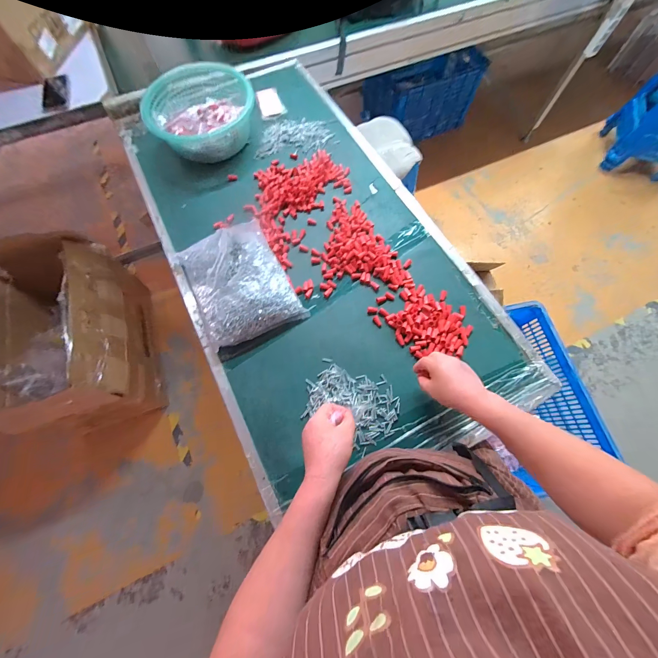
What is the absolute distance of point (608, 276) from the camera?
59.97 inches

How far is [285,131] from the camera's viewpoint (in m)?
0.819

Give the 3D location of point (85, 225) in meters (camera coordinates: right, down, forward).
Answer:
(-1.256, -0.534, 1.496)

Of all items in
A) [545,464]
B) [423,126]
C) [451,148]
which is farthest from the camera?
[451,148]

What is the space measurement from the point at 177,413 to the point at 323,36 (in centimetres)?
154.5

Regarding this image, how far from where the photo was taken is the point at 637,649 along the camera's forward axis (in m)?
0.141

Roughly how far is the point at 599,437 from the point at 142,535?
1.668 m

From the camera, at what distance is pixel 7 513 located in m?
1.009

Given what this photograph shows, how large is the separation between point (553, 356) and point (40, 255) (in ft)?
7.025

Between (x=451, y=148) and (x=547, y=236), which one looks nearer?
(x=547, y=236)

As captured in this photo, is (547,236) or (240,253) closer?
(240,253)

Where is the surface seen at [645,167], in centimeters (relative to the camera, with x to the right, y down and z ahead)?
(191.6, -97.5, 175.2)

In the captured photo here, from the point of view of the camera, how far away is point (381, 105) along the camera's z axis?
1713 mm

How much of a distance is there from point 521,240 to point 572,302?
0.435 meters

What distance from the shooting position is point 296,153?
798 mm

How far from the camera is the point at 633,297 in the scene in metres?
1.493

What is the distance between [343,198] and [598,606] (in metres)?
0.773

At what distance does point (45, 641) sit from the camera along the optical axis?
3.473 feet

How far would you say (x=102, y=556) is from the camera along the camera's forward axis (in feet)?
3.606

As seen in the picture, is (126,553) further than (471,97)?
No

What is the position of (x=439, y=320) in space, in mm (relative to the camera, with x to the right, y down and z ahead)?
(235, -18, 614)

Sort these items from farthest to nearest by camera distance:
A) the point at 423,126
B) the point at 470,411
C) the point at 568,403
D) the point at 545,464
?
the point at 423,126 → the point at 568,403 → the point at 470,411 → the point at 545,464

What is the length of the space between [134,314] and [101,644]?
1.196 metres
